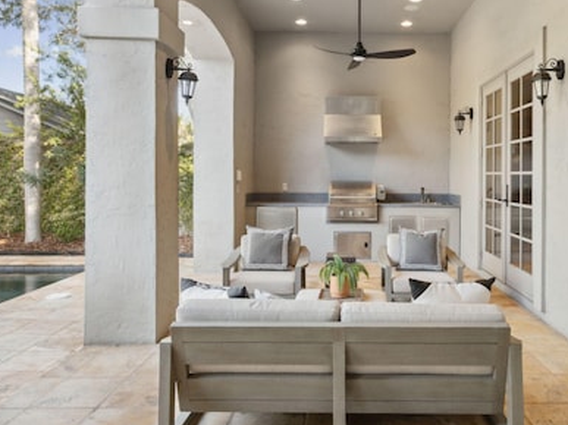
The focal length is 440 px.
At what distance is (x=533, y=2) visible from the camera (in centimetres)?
376

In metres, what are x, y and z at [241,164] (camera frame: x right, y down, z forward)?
(-0.58, -0.69, 6.47)

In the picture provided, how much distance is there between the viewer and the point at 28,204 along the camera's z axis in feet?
27.8

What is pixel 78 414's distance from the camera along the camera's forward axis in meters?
2.57

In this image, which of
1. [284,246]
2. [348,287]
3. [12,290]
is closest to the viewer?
[348,287]

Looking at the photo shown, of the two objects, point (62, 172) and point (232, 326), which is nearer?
point (232, 326)

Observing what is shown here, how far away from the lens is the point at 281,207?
6806 mm

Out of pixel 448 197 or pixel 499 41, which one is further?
pixel 448 197

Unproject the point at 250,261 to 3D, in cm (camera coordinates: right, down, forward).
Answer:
(-31, 49, 453)

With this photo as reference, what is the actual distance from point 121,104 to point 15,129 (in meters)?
6.35

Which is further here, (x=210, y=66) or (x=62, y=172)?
(x=62, y=172)

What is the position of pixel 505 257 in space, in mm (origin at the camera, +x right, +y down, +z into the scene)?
(2502, 507, 4721)

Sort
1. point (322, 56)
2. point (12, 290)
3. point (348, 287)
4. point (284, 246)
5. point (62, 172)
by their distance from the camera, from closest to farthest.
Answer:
1. point (348, 287)
2. point (284, 246)
3. point (12, 290)
4. point (322, 56)
5. point (62, 172)

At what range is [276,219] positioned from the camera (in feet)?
22.4

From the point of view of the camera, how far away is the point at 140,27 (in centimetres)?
340

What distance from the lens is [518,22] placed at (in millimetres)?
4110

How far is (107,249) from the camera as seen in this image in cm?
356

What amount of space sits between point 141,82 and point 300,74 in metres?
4.14

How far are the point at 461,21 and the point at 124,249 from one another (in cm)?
556

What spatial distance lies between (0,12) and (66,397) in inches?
347

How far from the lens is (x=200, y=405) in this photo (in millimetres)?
2154

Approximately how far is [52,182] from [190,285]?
731 cm

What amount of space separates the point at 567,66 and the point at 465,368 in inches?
105
